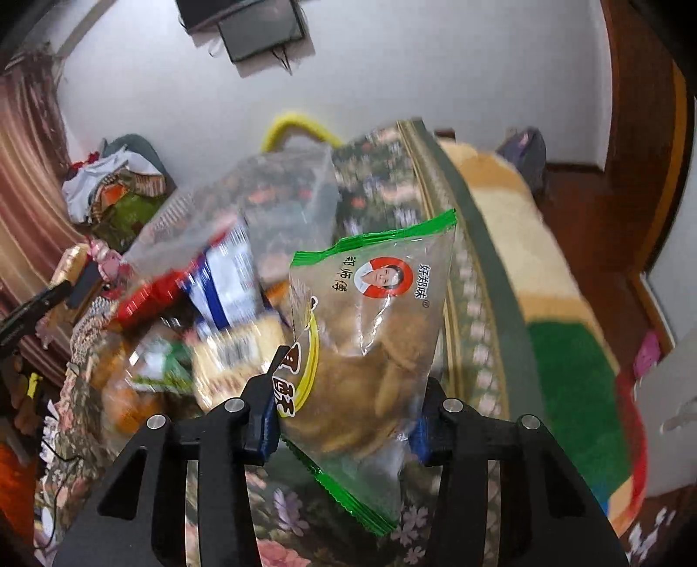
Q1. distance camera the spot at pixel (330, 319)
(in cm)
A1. 8.7 cm.

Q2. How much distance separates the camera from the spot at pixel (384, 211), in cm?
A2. 31.1 cm.

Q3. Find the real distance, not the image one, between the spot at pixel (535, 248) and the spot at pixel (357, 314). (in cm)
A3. 25.9 cm.

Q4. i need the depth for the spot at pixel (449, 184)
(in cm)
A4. 31.2 cm.

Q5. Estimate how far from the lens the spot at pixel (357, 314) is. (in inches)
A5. 3.3 in.

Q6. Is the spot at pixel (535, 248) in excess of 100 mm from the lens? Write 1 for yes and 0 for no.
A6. 1

